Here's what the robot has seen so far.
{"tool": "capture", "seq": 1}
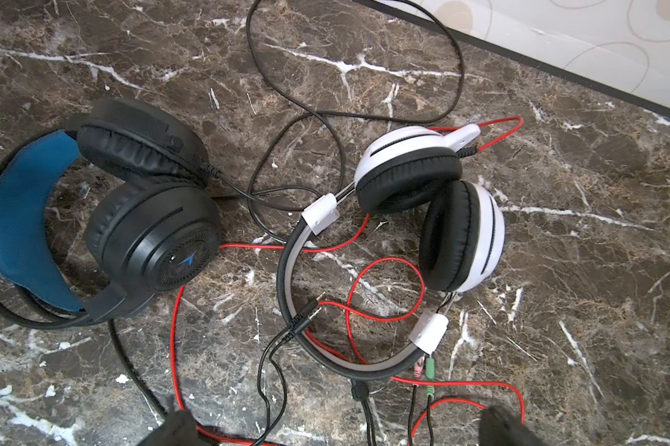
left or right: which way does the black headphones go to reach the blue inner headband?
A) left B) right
A)
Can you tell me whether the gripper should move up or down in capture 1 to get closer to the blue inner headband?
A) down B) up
B)
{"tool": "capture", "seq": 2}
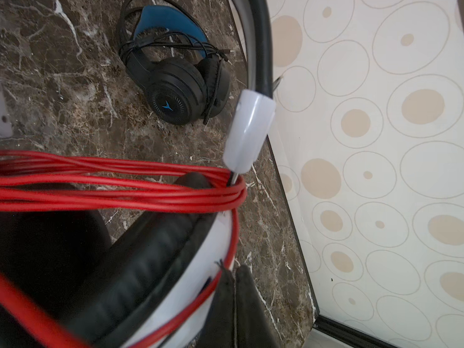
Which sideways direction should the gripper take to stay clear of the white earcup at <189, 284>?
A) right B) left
A)
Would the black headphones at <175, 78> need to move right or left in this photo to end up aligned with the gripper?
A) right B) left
A)
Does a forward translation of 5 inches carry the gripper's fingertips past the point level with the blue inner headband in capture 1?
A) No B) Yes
A)
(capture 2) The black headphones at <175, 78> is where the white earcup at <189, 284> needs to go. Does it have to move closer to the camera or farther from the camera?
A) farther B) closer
A)
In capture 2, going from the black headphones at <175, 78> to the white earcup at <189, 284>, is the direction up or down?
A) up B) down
B)
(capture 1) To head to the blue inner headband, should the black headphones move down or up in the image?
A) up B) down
A)
